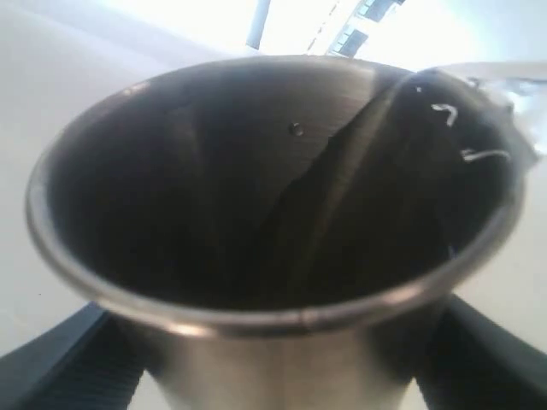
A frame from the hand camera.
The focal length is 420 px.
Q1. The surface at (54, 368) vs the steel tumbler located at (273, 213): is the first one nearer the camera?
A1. Yep

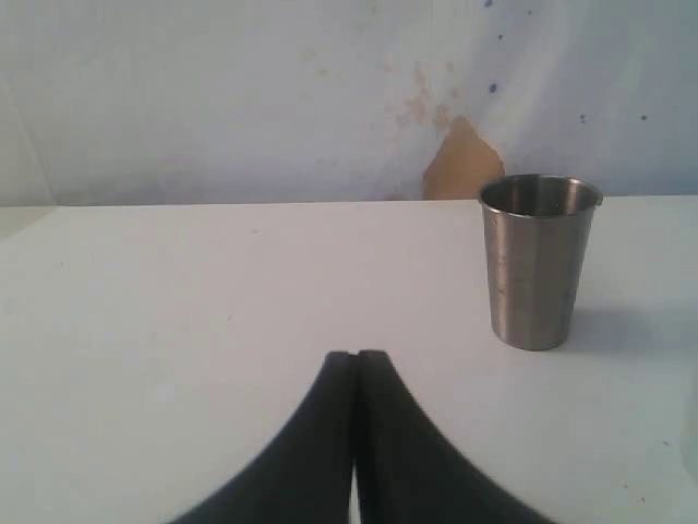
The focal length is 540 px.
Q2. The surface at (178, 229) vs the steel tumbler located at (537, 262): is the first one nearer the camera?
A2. Nope

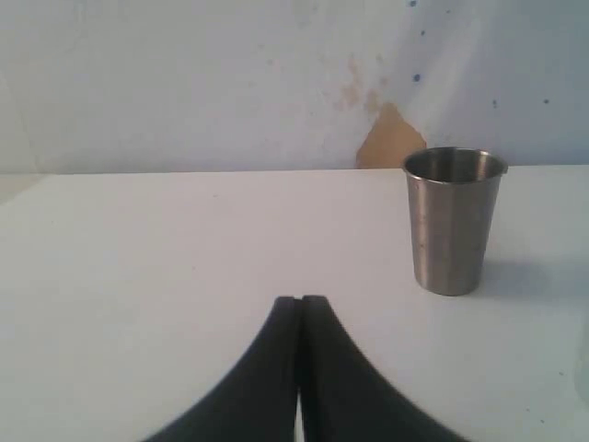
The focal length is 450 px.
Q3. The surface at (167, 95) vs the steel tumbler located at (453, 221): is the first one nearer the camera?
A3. Nope

